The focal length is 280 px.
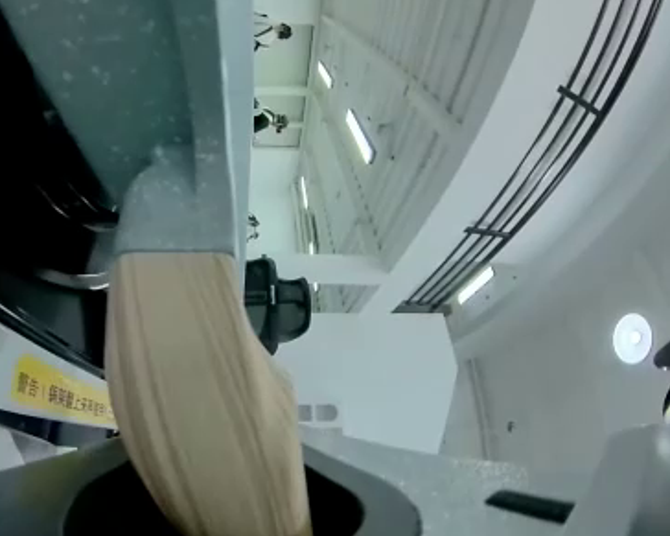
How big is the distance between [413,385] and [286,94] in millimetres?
5303

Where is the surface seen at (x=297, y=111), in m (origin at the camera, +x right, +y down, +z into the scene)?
(-0.597, -3.155, 5.265)

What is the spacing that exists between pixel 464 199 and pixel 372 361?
204.4 centimetres

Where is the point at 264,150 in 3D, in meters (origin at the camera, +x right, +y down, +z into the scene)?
(-1.326, -2.431, 5.350)

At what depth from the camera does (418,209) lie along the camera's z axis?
2.49 meters

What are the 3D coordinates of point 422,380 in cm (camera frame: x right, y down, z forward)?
(114.8, 137.1, 347.3)

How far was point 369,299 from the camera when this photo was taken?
3.43 m

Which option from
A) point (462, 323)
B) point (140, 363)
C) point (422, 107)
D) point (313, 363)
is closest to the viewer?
point (140, 363)

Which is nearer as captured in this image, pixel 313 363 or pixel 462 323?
pixel 313 363

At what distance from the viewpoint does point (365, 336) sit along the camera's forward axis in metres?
3.50

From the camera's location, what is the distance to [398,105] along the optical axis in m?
3.02

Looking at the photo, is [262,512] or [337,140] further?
[337,140]

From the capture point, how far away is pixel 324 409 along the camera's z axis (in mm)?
2731

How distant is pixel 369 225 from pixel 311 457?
13.032ft

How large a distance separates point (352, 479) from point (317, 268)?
9.080 feet

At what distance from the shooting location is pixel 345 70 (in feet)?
13.67

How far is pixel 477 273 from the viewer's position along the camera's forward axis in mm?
3640

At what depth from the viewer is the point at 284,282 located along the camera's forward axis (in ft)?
3.89

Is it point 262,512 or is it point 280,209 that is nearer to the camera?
point 262,512

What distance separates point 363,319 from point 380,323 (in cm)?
23.4

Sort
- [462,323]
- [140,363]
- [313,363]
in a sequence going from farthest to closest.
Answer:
[462,323]
[313,363]
[140,363]

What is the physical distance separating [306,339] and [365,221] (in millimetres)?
1831

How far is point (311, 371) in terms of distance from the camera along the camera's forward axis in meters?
2.97
